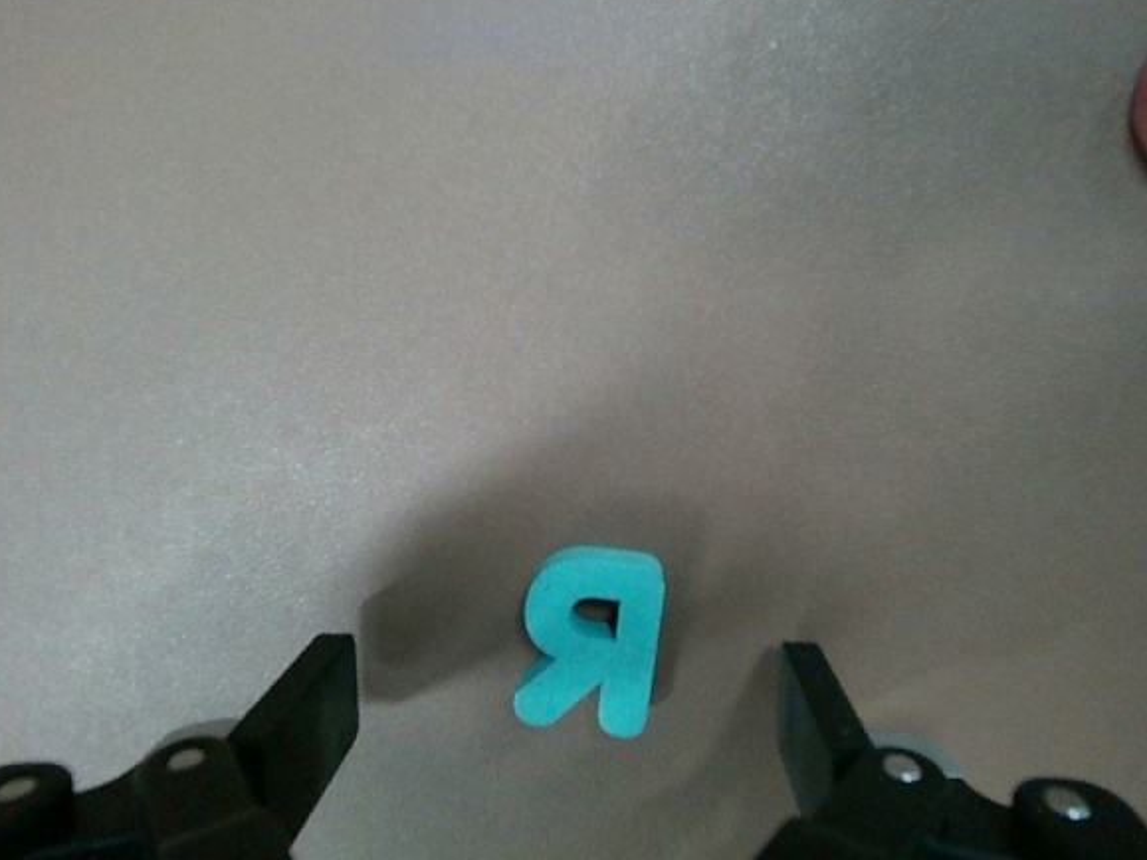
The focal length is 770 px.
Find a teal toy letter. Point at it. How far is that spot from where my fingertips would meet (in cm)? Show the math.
Where the fingertips would meet: pixel (568, 683), depth ≈ 16.4 cm
Teal toy letter: pixel (591, 652), depth ≈ 14.3 cm
Ahead = object depth - fingertip depth = 14.3 - 16.4 = -2.1 cm
Right of the fingertips ≈ 0.6 cm
Down from the fingertips ≈ -1.4 cm
Distance = √(ahead² + right² + down²) = √((-2.1)² + 0.6² + (-1.4)²) = 2.6 cm
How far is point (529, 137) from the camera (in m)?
0.141
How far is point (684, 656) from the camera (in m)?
0.150
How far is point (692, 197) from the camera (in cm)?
14.1
